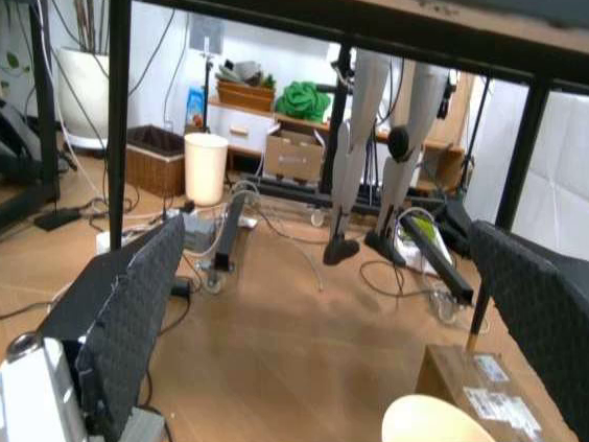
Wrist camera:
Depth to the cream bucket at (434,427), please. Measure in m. 0.678
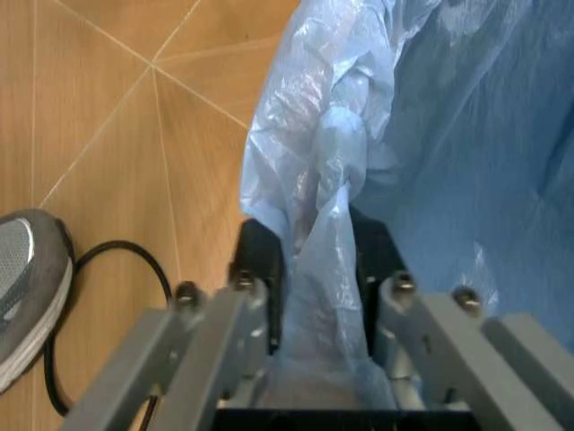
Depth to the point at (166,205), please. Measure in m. 0.330
